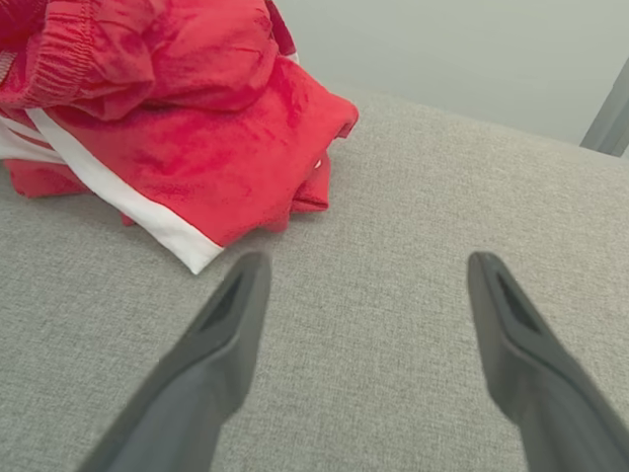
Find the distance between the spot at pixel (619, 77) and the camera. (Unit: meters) Roughly 0.692 m from the viewpoint.
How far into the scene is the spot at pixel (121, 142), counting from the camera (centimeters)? Estimated at 25.9 cm.
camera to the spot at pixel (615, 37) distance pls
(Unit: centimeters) The camera is 66.0 cm from the spot at pixel (615, 37).
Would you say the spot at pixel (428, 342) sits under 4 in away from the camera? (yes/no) No
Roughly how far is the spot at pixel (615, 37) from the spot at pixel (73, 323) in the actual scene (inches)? Approximately 29.7 in.
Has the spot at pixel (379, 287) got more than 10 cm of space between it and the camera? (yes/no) Yes
